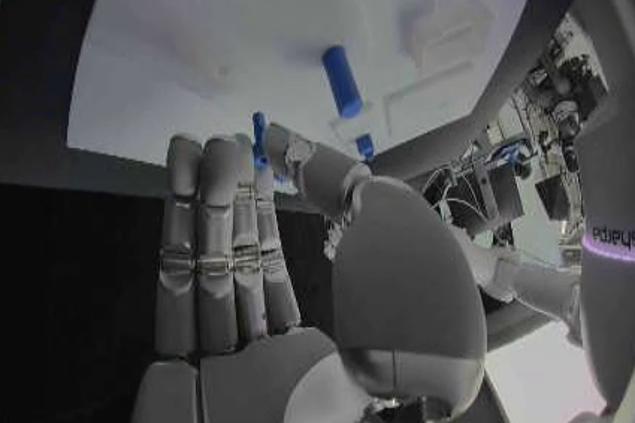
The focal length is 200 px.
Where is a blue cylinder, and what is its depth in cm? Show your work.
Position in the image: (345, 94)
Edge pixels: (331, 49), (353, 115)
Span in pixels = sqrt((353 - 331)**2 + (115 - 49)**2) = 70 px
True span ~ 4.2 cm
Depth = focal length * true span / span in pixels = 200 * 4.2 / 70 = 12.0 cm
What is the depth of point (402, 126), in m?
0.27
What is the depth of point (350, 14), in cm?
10.4
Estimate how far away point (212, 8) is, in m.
0.08
